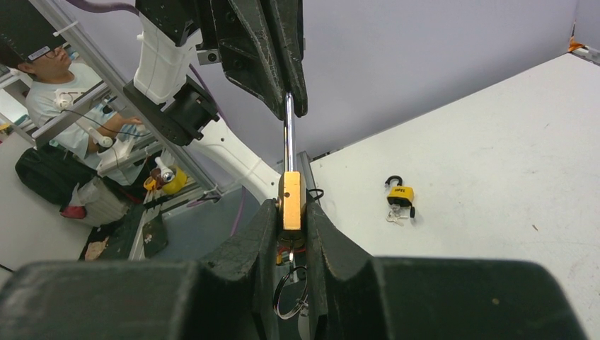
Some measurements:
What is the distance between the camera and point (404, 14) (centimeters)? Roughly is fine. It's 68cm away.
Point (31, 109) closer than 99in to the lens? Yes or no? yes
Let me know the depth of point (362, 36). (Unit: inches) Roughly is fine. Around 28in.
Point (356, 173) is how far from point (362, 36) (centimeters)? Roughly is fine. I'd say 32cm.
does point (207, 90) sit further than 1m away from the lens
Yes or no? no
